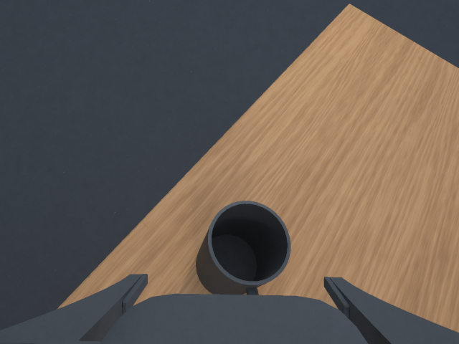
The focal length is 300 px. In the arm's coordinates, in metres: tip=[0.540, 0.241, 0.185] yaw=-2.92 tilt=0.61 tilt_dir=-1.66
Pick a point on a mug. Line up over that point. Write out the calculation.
Mug: at (242, 249)
Going straight down, the gripper lands at: (195, 309)
Error right in the image ≈ 0.050 m
Error up in the image ≈ 0.064 m
Image right, in the arm's axes = (cos(yaw), sin(yaw)) = (cos(-2.92), sin(-2.92)) = (-0.976, -0.220)
Image up, in the arm's axes = (-sin(yaw), cos(yaw)) = (0.220, -0.976)
Move = error right × image right + error up × image up = 0.050 × (-0.976, -0.220) + 0.064 × (0.220, -0.976) = (-0.035, -0.073) m
New position = tip + move = (0.540, 0.241) + (-0.035, -0.073) = (0.505, 0.168) m
Distance to move = √((-0.035)² + (-0.073)²) = 0.081 m
Lined up before the move (within 0.02 m)? 0.081 ≥ 0.02, so no
